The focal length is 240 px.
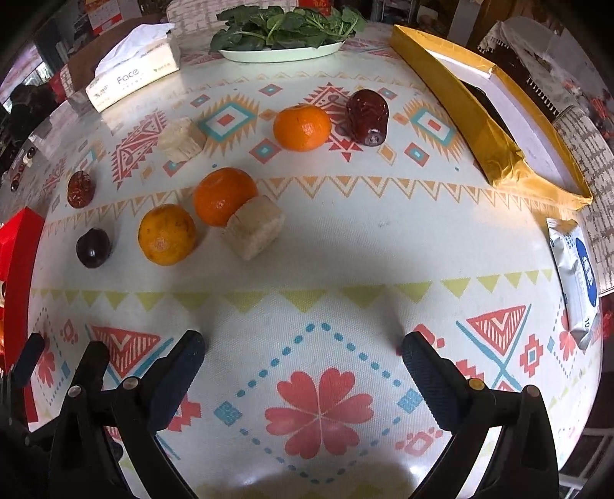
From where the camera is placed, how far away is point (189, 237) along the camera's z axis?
0.365 ft

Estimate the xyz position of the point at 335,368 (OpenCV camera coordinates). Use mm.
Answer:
(16, 52, 110)

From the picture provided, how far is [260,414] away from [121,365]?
9.5 cm

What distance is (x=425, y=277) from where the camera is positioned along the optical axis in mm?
124

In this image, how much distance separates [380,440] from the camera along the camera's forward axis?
96mm

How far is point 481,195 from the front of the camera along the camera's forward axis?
14.3 cm

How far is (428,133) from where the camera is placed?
0.530 ft

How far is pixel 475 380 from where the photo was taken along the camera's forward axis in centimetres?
6.2

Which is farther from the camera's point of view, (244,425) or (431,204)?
(431,204)

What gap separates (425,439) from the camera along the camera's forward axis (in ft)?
0.310

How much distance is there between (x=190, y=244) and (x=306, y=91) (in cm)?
17.4

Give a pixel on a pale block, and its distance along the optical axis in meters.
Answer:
[255, 226], 0.101 meters

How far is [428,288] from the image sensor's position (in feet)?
0.399

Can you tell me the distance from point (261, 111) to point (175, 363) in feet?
0.623

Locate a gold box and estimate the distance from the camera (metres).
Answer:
[479,115], 0.125 metres

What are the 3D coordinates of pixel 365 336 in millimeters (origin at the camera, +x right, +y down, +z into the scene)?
(32, 36, 115)

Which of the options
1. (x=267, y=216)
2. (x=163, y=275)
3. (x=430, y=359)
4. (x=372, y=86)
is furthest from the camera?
(x=372, y=86)

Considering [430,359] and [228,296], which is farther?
[228,296]

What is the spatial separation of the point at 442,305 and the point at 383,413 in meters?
0.069
